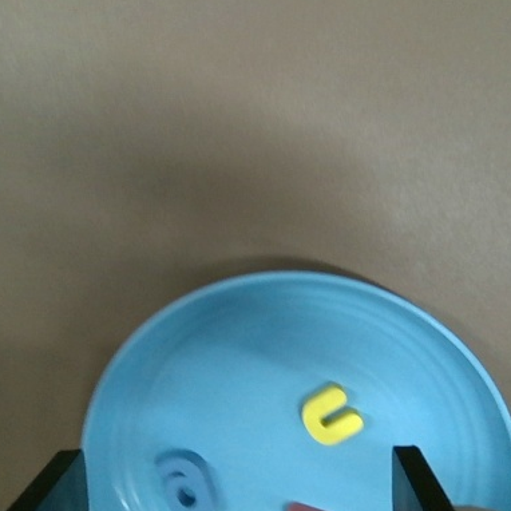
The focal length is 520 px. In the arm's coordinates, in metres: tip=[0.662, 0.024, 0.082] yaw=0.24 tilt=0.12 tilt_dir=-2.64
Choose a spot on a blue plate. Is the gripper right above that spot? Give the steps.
Blue plate: at (245, 343)
Where the gripper would land: (269, 368)
Gap right in the image ≈ -0.010 m
Gap up in the image ≈ 0.012 m
Image right, in the arm's axes = (cos(yaw), sin(yaw)) = (cos(0.24), sin(0.24)) = (0.971, 0.238)
Image up, in the arm's axes = (-sin(yaw), cos(yaw)) = (-0.238, 0.971)
Move = gap right * image right + gap up * image up = -0.010 * (0.971, 0.238) + 0.012 * (-0.238, 0.971) = (-0.013, 0.009) m
Goal = tip + move = (0.662, 0.024) + (-0.013, 0.009) = (0.649, 0.033) m
Distance to move = sqrt((-0.013)^2 + 0.009^2) = 0.016 m
Lined up (within 0.02 m)? 0.016 < 0.02, so yes
